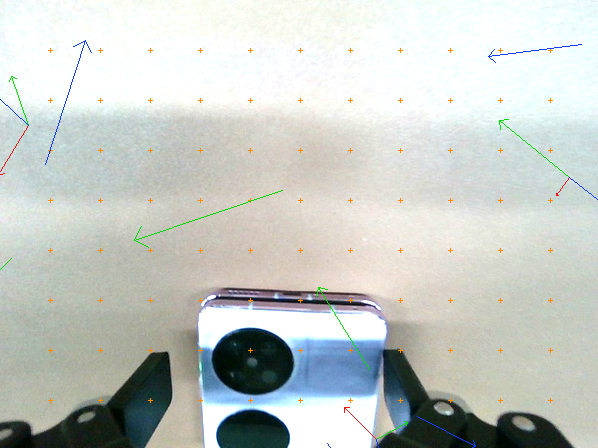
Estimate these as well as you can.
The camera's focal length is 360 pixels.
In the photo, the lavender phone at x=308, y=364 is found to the right of the gripper.
